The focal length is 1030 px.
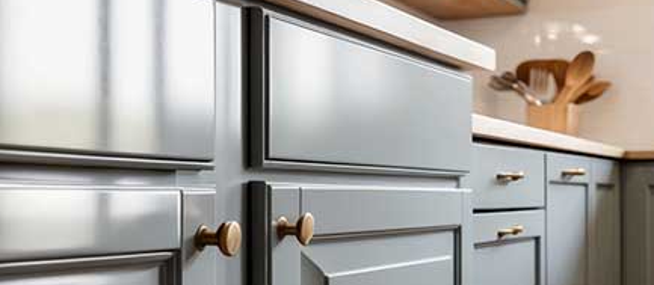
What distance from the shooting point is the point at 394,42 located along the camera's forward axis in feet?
4.80

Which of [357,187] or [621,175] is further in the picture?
[621,175]

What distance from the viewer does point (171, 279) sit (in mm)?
920

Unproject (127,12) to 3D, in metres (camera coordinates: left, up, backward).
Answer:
(0.17, 0.11, -0.87)

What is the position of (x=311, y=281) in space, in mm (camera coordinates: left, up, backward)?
(18, -161, -1195)

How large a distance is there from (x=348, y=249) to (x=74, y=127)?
56 cm

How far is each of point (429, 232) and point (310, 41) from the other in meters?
0.47

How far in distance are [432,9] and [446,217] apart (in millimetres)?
1921

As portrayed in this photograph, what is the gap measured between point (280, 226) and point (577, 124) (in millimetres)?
2458

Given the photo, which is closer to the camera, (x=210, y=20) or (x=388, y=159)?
(x=210, y=20)

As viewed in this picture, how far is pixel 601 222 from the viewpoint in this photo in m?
2.80

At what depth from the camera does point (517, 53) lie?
11.6 ft

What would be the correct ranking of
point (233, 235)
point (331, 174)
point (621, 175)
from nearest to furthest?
point (233, 235)
point (331, 174)
point (621, 175)

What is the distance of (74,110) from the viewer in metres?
0.79

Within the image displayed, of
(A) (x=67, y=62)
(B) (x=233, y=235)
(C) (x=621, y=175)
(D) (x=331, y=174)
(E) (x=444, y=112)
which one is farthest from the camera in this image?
(C) (x=621, y=175)

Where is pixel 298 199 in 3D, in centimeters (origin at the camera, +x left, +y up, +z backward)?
(3, -6, -114)

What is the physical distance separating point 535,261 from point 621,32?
1.45 m

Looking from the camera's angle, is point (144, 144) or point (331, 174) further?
point (331, 174)

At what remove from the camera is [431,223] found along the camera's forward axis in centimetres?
154

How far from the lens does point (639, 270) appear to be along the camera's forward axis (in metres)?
2.97

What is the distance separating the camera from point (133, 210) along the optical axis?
86 cm

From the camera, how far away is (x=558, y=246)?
2394mm

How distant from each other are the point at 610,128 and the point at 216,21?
2626 millimetres
